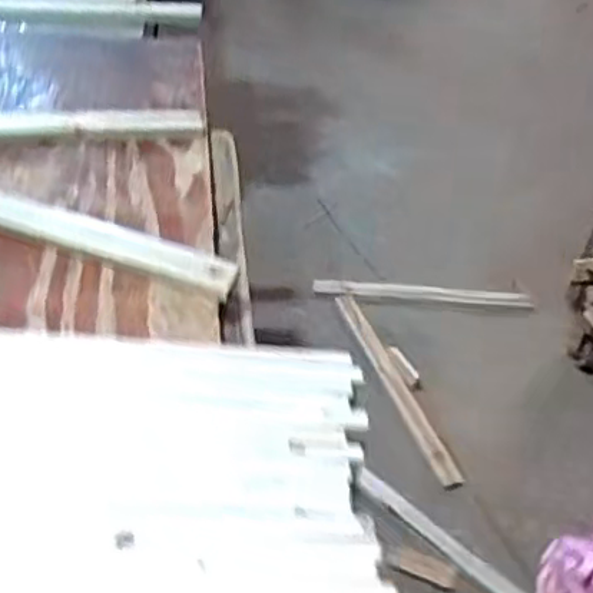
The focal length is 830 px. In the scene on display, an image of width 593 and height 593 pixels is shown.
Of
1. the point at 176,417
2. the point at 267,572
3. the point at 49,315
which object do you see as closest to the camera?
the point at 267,572

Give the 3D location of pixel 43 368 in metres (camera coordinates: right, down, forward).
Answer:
(-0.198, 0.056, 0.646)

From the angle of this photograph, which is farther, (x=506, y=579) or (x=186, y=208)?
(x=506, y=579)

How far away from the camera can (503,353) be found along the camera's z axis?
5.708 feet

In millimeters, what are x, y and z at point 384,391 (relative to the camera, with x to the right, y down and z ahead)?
(166, 179, 1629)

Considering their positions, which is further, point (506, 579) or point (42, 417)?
point (506, 579)

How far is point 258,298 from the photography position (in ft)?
5.880

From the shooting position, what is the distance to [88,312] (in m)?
0.727

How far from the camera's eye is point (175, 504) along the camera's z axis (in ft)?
1.913

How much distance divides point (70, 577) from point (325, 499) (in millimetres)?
179

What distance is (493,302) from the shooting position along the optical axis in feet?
6.027

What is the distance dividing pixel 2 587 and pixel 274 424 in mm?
217

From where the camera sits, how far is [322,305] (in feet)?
5.730

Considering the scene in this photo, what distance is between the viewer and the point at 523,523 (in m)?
1.450

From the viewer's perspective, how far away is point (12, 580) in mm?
535

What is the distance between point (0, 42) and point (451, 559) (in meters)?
1.062

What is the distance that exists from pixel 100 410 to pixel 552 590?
0.352m

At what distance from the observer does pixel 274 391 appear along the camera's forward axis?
0.664 m

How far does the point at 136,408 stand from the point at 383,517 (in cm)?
88.6

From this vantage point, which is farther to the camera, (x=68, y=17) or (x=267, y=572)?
(x=68, y=17)

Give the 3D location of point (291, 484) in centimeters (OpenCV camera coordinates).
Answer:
(-0.5, 13.2, 60.8)

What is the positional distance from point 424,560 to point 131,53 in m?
0.924

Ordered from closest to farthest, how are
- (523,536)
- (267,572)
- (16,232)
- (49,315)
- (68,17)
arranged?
(267,572) < (49,315) < (16,232) < (68,17) < (523,536)
